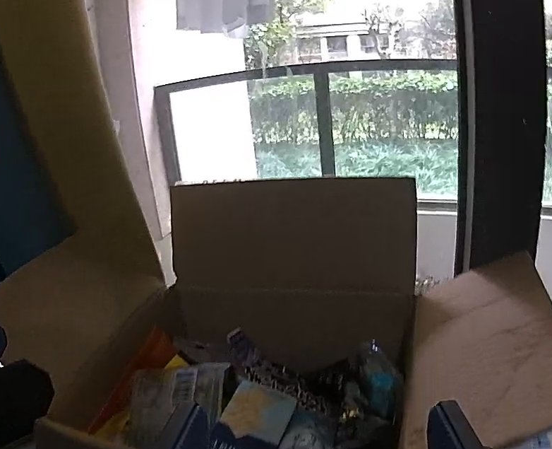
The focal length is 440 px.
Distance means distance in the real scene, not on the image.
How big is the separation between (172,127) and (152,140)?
0.115 meters

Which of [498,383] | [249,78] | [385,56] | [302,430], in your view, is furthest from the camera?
[249,78]

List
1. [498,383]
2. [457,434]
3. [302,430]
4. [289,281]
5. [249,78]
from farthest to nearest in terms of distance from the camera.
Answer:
[249,78] → [289,281] → [302,430] → [498,383] → [457,434]

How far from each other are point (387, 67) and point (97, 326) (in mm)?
1598

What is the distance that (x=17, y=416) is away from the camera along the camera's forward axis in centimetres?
10.5

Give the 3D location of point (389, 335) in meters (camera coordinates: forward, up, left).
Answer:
(0.416, -0.110, -0.114)

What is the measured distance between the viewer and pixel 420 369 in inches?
11.25

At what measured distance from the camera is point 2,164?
0.371m

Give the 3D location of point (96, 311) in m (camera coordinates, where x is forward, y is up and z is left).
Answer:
(0.393, -0.079, 0.177)

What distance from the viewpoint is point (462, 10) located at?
0.327 m

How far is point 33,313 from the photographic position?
344 mm

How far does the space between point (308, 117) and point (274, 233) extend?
1.461 metres

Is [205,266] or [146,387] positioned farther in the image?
[205,266]

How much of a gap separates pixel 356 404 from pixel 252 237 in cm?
19.9

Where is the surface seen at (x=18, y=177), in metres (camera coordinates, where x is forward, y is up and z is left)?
(0.379, 0.056, 0.256)

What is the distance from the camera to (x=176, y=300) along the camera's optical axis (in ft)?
1.587

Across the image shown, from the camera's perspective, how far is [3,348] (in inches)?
6.90

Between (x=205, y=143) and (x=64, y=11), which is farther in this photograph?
(x=205, y=143)

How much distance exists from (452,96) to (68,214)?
5.212 ft

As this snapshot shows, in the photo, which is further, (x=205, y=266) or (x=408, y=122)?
(x=408, y=122)

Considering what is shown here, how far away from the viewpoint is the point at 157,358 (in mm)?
430

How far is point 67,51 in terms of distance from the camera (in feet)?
1.145

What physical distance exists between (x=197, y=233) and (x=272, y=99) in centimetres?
148.1
